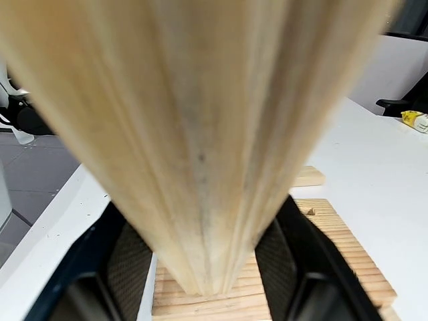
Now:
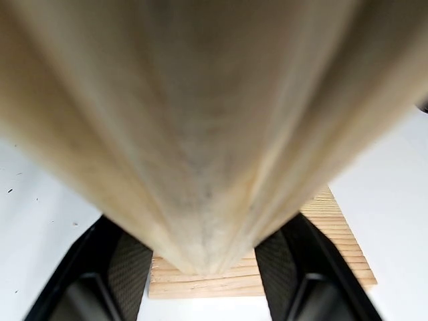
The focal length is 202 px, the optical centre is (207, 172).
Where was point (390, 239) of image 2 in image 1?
out of view
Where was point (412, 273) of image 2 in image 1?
out of view
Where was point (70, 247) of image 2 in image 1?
on the gripper
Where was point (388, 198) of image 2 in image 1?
out of view
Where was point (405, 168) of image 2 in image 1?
out of view
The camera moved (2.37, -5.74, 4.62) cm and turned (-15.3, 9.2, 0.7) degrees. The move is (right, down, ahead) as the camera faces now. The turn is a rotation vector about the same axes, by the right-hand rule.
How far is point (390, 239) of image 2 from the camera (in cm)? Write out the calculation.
Match in image 1: out of view, so can't triangulate
Estimated depth ≈ 27.4 cm
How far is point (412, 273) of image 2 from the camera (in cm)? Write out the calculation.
Match in image 1: out of view, so can't triangulate
Estimated depth ≈ 24.8 cm
